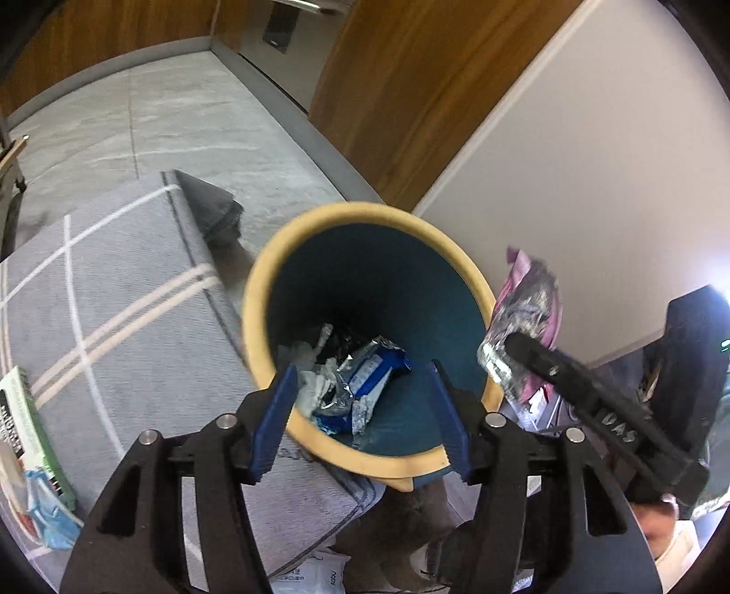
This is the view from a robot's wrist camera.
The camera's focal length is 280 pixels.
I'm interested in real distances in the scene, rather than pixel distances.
The direct distance between point x=508, y=304 and point x=269, y=199 works out to 55.6 centimetres.
The direct distance between point x=238, y=198 and point x=149, y=251 works out to 39.2 centimetres.
Of the two, point x=350, y=267 and point x=167, y=153, the farther is point x=167, y=153.
distance from point x=524, y=324 to point x=167, y=153 is roughly 80.4 centimetres
